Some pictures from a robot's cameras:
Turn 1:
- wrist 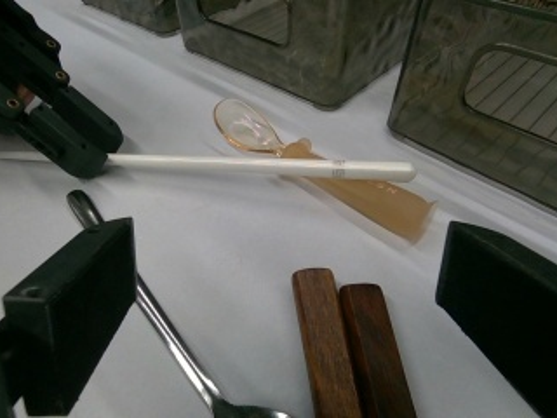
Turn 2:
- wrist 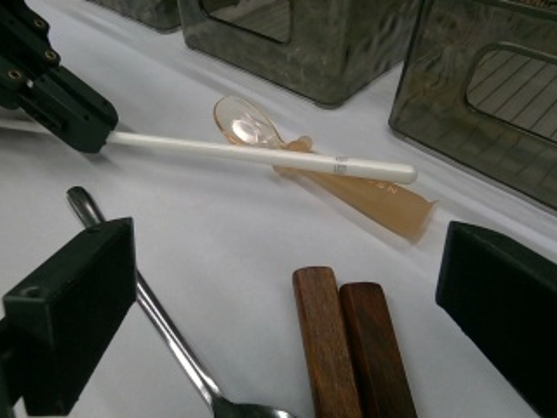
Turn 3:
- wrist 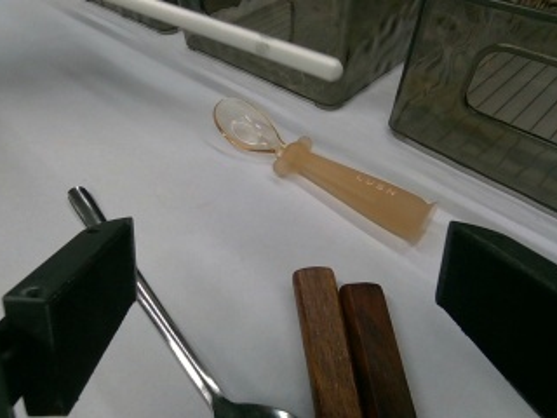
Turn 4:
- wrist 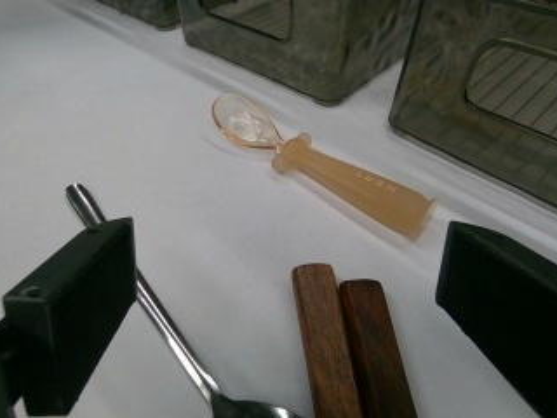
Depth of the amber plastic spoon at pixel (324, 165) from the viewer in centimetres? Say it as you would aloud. nineteen centimetres
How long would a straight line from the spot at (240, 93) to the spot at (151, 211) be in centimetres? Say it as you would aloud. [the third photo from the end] eleven centimetres
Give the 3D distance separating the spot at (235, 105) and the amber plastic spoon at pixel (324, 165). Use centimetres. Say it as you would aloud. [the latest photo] eight centimetres
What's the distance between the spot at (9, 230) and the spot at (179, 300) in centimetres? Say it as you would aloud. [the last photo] ten centimetres
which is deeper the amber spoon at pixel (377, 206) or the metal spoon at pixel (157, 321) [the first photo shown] the amber spoon
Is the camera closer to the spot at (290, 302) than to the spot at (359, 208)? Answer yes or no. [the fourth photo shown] yes
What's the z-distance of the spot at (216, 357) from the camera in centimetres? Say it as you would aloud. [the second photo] fourteen centimetres
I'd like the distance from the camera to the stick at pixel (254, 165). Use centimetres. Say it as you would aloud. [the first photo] eighteen centimetres
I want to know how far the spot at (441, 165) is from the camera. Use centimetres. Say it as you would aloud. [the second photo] twenty centimetres
